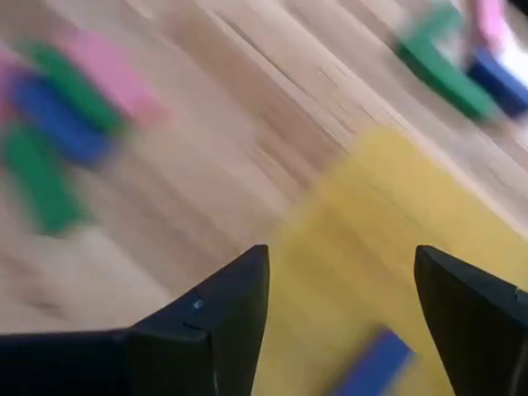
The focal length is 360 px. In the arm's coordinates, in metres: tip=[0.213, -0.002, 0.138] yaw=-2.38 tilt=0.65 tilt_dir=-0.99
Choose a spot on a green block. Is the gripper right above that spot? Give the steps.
Green block: pixel (30, 160)
Going straight down, the gripper lands at: (303, 282)
Gap right in the image ≈ -0.179 m
Gap up in the image ≈ 0.073 m
Image right, in the arm's axes = (cos(yaw), sin(yaw)) = (cos(-2.38), sin(-2.38)) = (-0.724, -0.690)
Image up, in the arm's axes = (-sin(yaw), cos(yaw)) = (0.690, -0.724)
Move = gap right × image right + gap up × image up = -0.179 × (-0.724, -0.690) + 0.073 × (0.690, -0.724) = (0.180, 0.071) m
Target = tip + move = (0.213, -0.002) + (0.180, 0.071) = (0.393, 0.069) m
Length of the move = √(0.180² + 0.071²) = 0.193 m
Lined up (within 0.02 m)? 0.193 ≥ 0.02, so no
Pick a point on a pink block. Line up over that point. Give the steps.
Pink block: pixel (98, 58)
Going straight down, the gripper lands at: (303, 282)
Gap right in the image ≈ -0.149 m
Gap up in the image ≈ 0.149 m
Image right, in the arm's axes = (cos(yaw), sin(yaw)) = (cos(-2.38), sin(-2.38)) = (-0.724, -0.690)
Image up, in the arm's axes = (-sin(yaw), cos(yaw)) = (0.690, -0.724)
Move = gap right × image right + gap up × image up = -0.149 × (-0.724, -0.690) + 0.149 × (0.690, -0.724) = (0.211, -0.005) m
Target = tip + move = (0.213, -0.002) + (0.211, -0.005) = (0.424, -0.007) m
Length of the move = √(0.211² + (-0.005)²) = 0.211 m
Lined up before moving (within 0.02 m)? 0.211 ≥ 0.02, so no
